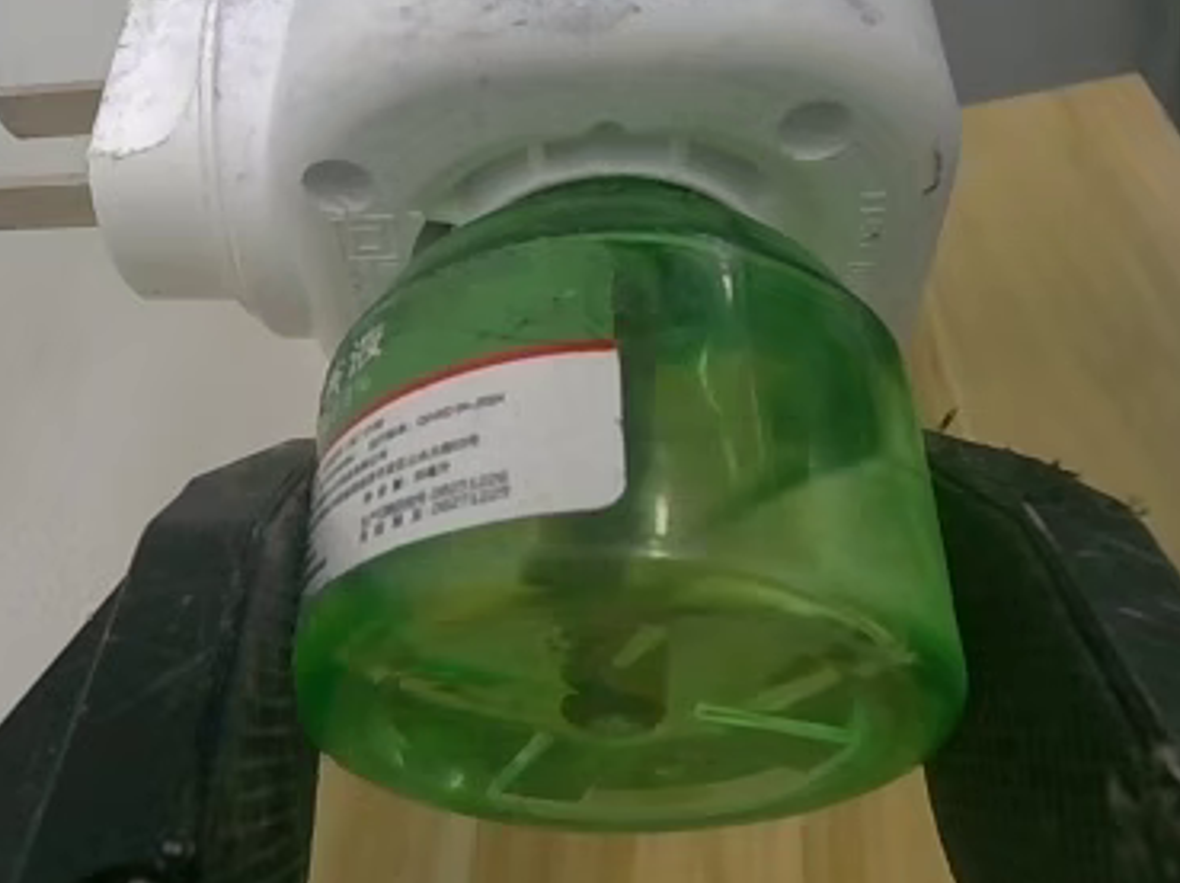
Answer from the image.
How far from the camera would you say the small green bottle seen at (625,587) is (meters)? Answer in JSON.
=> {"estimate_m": 0.07}
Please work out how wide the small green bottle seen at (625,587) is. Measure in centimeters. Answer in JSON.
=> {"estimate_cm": 4}
